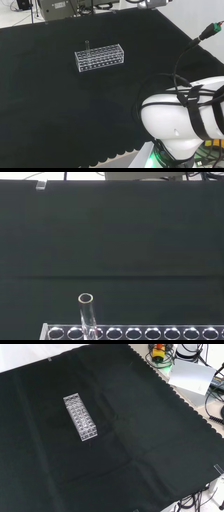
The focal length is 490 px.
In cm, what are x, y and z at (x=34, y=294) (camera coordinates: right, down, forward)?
(-12.0, 6.0, 77.9)

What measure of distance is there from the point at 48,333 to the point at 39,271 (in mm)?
227

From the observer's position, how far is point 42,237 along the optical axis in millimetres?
908

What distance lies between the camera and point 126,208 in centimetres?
98.6

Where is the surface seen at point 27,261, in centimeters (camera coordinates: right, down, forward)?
(-14.0, 1.0, 85.1)

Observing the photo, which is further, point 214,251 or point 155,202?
point 155,202

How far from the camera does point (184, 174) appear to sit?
2.068 metres

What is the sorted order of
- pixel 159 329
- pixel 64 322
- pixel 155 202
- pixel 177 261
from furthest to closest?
pixel 155 202 → pixel 177 261 → pixel 64 322 → pixel 159 329

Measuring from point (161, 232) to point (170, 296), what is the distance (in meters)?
0.183

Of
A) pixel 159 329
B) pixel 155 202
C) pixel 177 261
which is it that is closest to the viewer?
pixel 159 329

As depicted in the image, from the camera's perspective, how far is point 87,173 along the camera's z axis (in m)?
2.587

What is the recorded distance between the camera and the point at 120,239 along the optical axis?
0.895 meters

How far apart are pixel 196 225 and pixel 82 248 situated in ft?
0.726

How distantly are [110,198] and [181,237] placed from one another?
194 millimetres

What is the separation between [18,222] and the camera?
0.951m

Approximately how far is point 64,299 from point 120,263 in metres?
0.124

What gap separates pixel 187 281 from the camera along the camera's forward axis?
0.791 meters

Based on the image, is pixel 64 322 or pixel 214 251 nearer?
pixel 64 322

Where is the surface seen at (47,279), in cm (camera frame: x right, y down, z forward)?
(-10.4, 3.9, 80.8)

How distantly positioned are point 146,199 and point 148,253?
0.184 meters

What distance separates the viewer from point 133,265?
0.830 metres

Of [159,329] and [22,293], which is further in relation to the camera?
[22,293]

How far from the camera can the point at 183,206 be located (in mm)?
983
